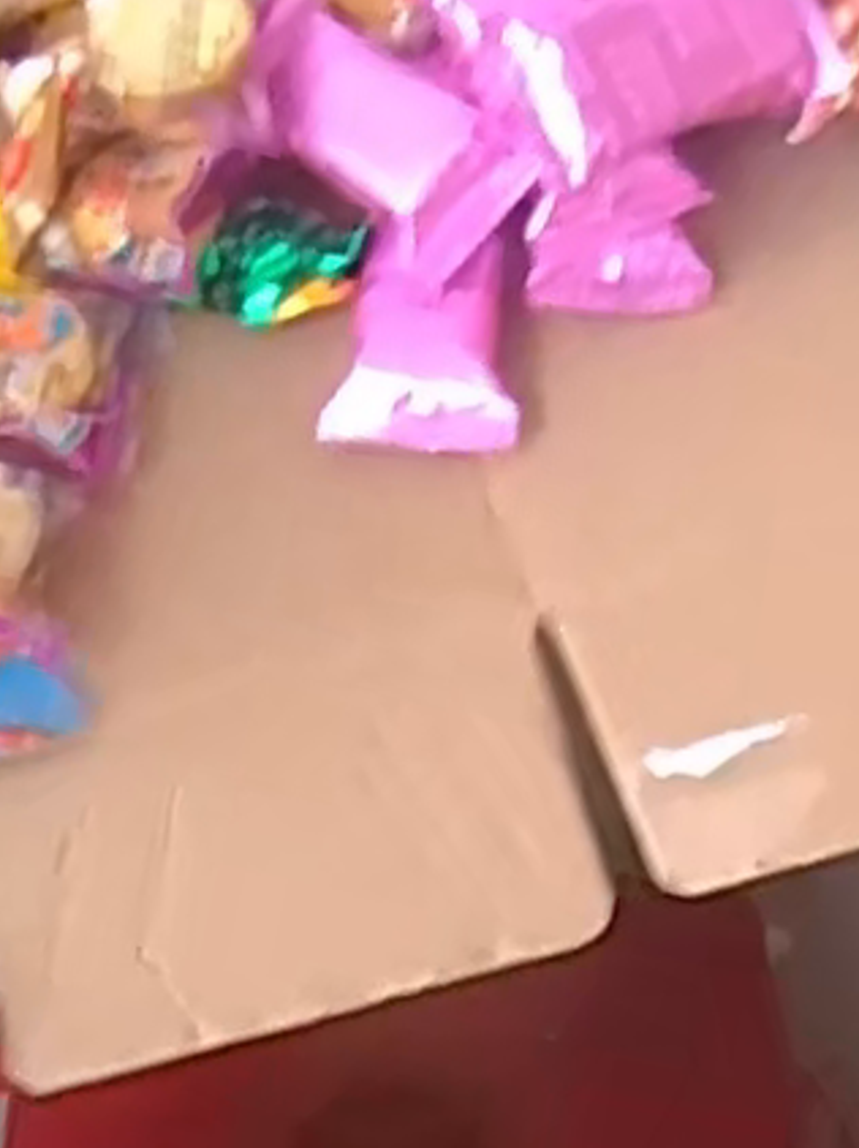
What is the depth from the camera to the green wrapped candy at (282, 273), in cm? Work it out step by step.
Edge pixels: (195, 263), (363, 262)
Physical span across the line of sight ≈ 4.2 cm
Apparent span = √((363 − 195)² + (263 − 262)²) = 168 px
Focal length ≈ 1890 px
Depth = focal length × physical span / apparent span = 1890 × 4.2 / 168 = 47.2 cm
